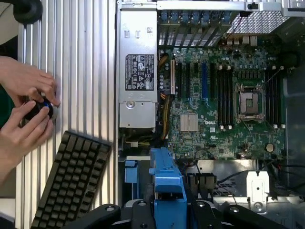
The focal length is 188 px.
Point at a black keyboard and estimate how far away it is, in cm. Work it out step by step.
Location: (71, 181)
Opposite edges: (48, 178), (94, 195)
Size in the image = sqrt((94 - 48)^2 + (195 - 178)^2) = 49 px
Real size: about 11.7 cm
Distance = focal length * real size / size in the image = 188 * 11.7 / 49 = 44.9 cm
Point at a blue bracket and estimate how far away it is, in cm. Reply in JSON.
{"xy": [167, 184], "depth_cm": 12.4}
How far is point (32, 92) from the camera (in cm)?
42.6
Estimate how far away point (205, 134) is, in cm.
47.0
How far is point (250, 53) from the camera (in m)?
0.480
